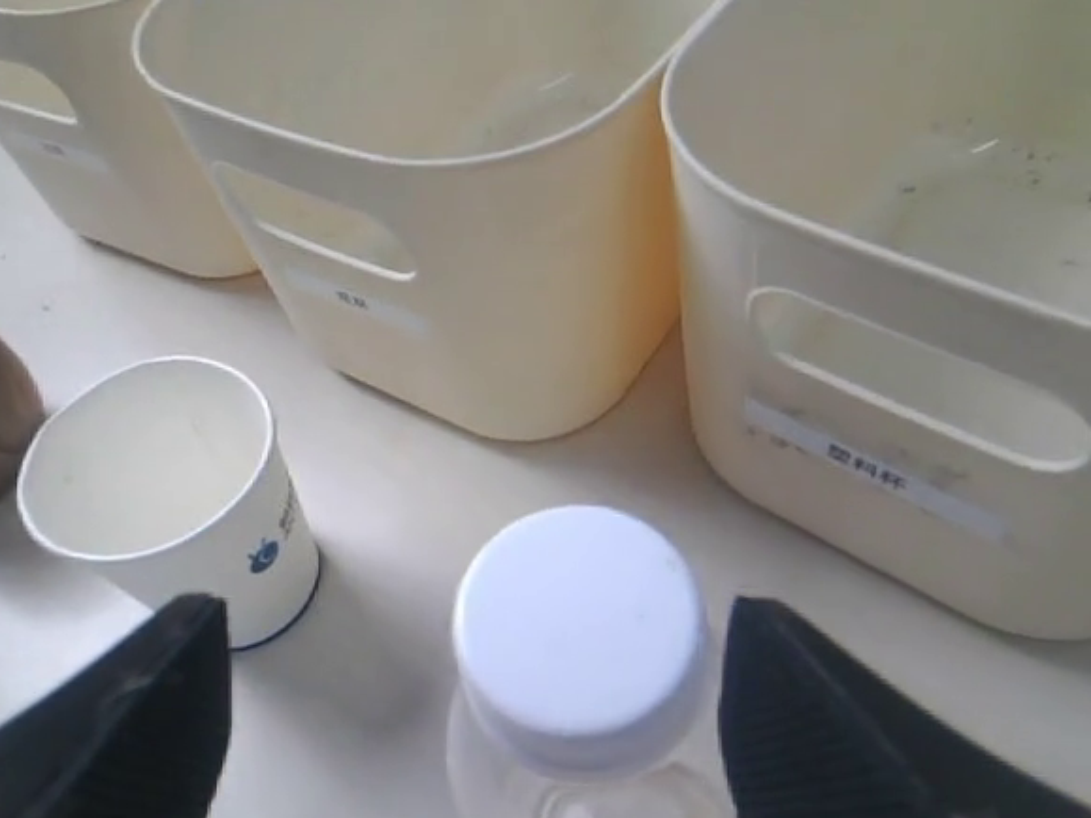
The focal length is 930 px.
Determine the physical width of the paper cup. approx. 9.6 cm
What's the z-distance of the bottle from the camera? approx. 13.7 cm
distance from camera to the paper cup? approx. 32.6 cm
